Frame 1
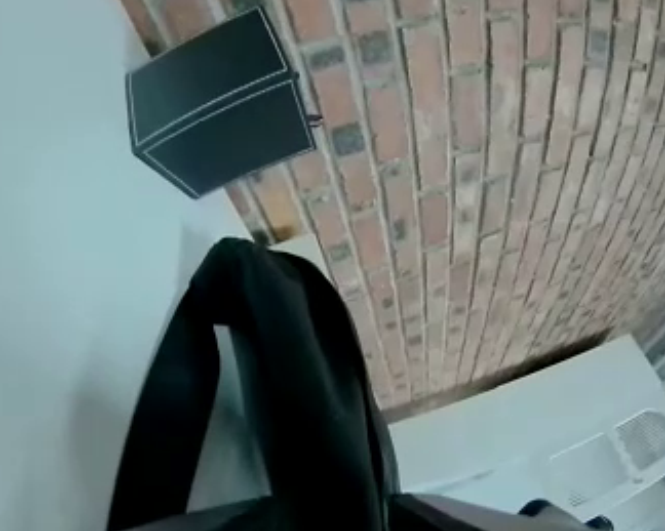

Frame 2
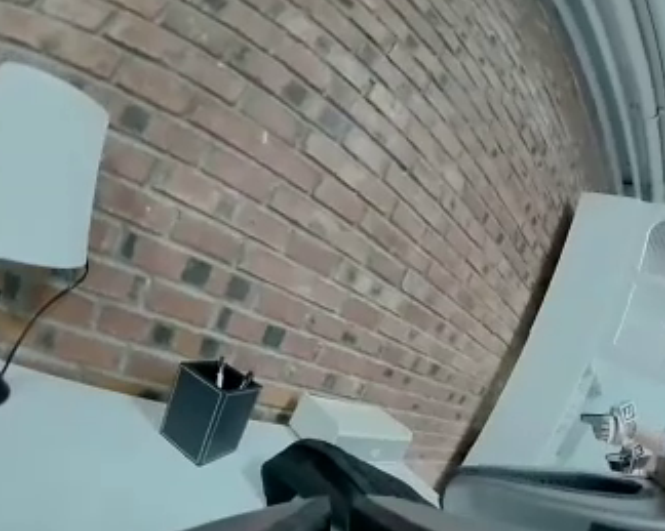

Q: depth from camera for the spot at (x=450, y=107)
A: Around 74.1 cm.
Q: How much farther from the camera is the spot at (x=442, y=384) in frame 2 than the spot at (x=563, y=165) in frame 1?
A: 40.9 cm.
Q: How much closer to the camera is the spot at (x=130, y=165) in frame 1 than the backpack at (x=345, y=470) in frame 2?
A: 11.7 cm.
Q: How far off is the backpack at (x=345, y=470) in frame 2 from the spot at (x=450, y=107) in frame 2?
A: Around 81.5 cm.
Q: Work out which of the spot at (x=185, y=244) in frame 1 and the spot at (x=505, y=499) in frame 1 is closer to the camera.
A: The spot at (x=185, y=244) in frame 1.
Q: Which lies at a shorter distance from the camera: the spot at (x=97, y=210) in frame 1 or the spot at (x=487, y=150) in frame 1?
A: The spot at (x=97, y=210) in frame 1.
